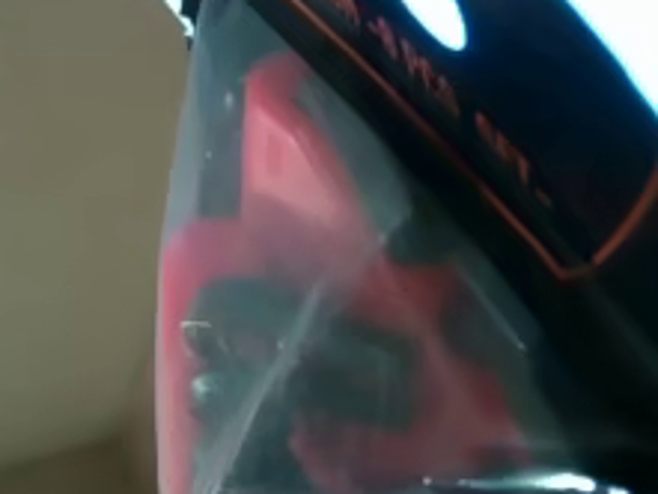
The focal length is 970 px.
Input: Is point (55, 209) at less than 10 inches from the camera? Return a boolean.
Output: false
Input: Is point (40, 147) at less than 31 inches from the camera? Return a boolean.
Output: true
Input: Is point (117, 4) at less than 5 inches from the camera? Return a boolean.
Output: false
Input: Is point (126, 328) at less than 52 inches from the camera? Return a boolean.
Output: true
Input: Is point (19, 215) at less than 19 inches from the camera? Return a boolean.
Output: true
